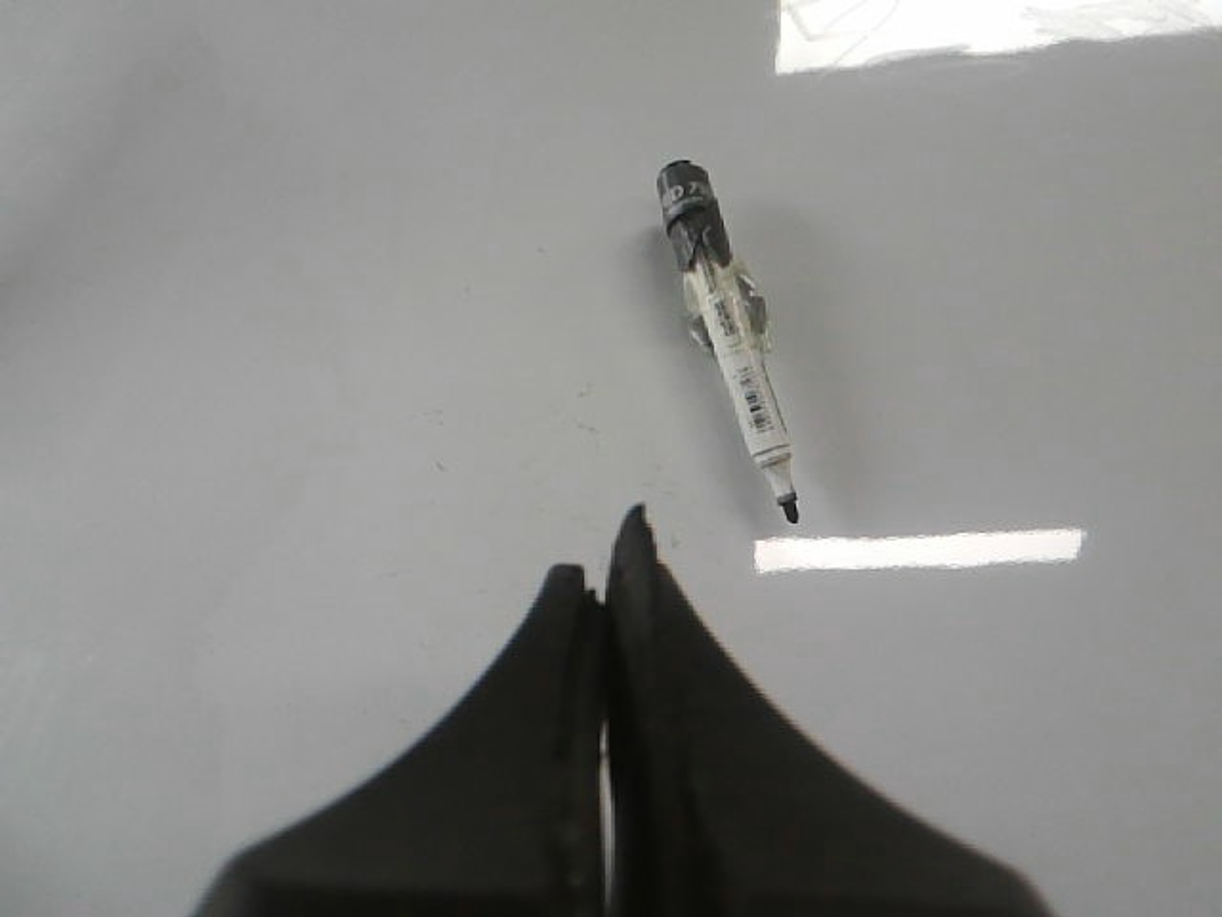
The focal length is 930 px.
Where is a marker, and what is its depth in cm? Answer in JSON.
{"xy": [728, 314], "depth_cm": 33.1}
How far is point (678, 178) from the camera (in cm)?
33.9
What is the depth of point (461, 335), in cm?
36.4
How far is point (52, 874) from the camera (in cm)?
33.5
